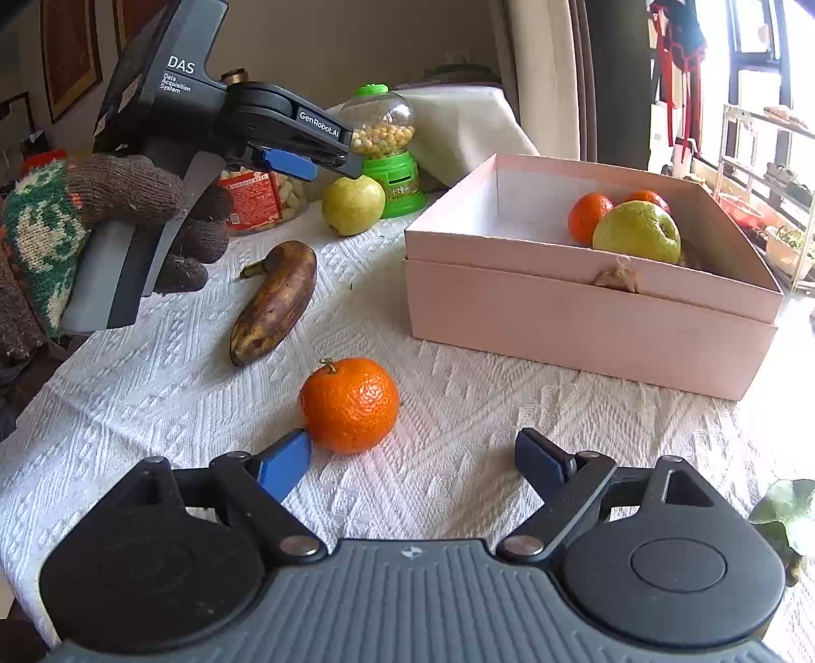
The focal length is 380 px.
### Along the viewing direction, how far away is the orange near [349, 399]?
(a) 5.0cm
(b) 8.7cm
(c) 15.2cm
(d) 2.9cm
c

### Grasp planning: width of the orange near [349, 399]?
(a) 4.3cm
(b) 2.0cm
a

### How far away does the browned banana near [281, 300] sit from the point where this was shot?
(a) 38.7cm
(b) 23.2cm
b

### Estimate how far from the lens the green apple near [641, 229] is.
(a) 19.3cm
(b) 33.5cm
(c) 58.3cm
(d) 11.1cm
a

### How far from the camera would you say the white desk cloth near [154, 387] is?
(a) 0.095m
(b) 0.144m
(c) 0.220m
c

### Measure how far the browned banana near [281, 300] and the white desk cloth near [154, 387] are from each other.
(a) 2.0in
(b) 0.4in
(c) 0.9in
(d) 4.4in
d

